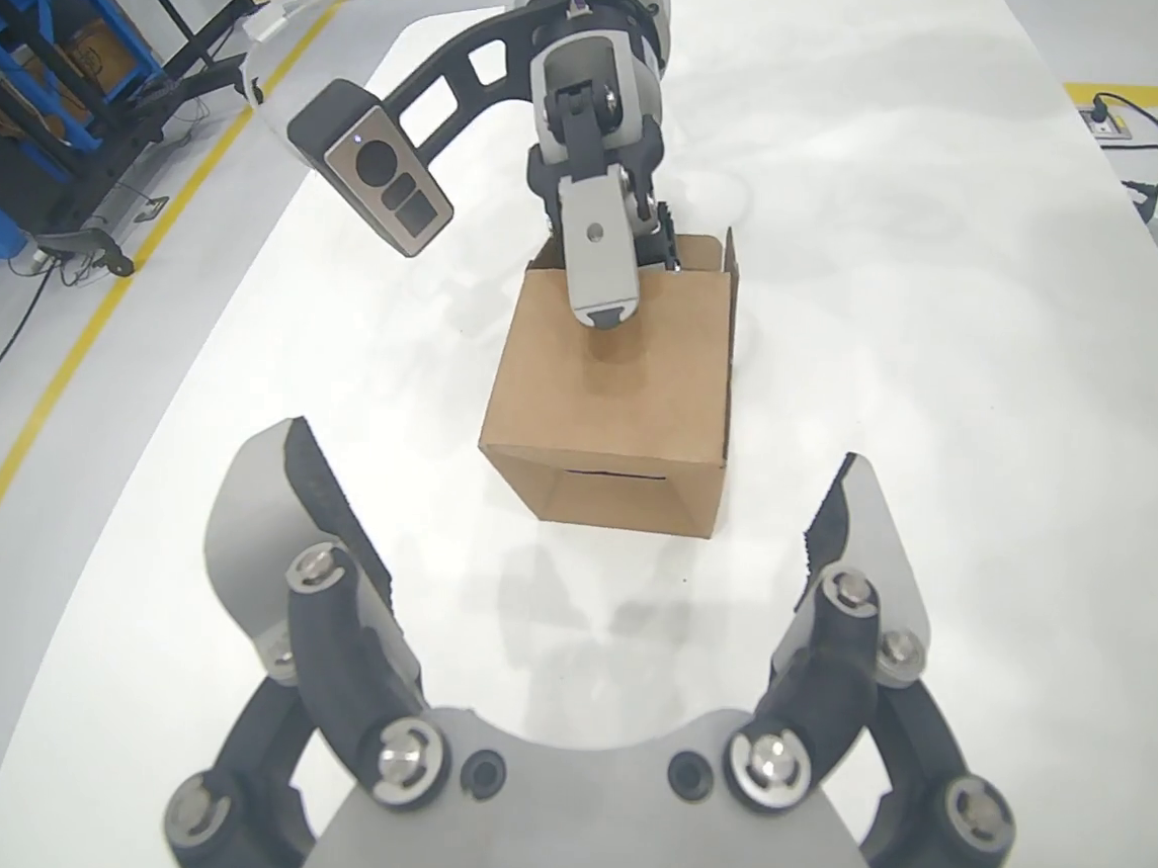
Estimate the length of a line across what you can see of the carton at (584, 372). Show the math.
Real span ≈ 8.4 cm
Endpoints: (499, 364), (731, 386)
Span in the image = √((731 - 499)² + (386 - 364)²) = 233 px
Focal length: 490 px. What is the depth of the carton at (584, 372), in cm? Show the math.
Distance = focal length × real span / span in the image = 490 × 8.4 / 233 = 17.7 cm
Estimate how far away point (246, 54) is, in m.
2.28
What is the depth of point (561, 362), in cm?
17.8
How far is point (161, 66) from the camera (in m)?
2.16
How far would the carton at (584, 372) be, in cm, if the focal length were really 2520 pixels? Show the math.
Distance = focal length × real span / span in the image = 2520 × 8.4 / 233 = 90.8 cm
